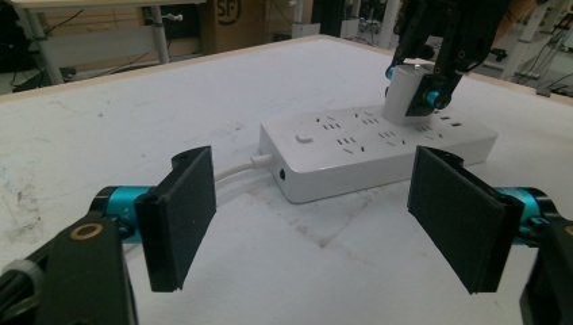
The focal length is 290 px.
- Which has more distance from the camera: the charger at (404, 95) or the spot at pixel (210, 69)? Reply in plain English.
- That's the spot at pixel (210, 69).
- How far apart are the charger at (404, 95) and the strip at (365, 145) in real space, point to point, in mm? Reply in plain English.
- Close to 66 millimetres.
- Measure the straight-line distance from the spot at pixel (210, 69) to the spot at pixel (383, 210). (Unit: mm) Reply in plain English.
- It's about 348 millimetres.
- The spot at pixel (307, 104) — depth, in mm? Reply in plain English.
- Its depth is about 368 millimetres.
- Range to the spot at pixel (383, 210), in mm? Reply in plain English.
- I'd say 223 millimetres.
- For this image, determine the depth of the strip at (365, 145). (Unit: mm) Reply in plain English.
- It's roughly 242 millimetres from the lens.
- What's the z-distance of the spot at pixel (218, 110) from the camera, in mm? Reply in plain English.
- 340 millimetres, roughly.
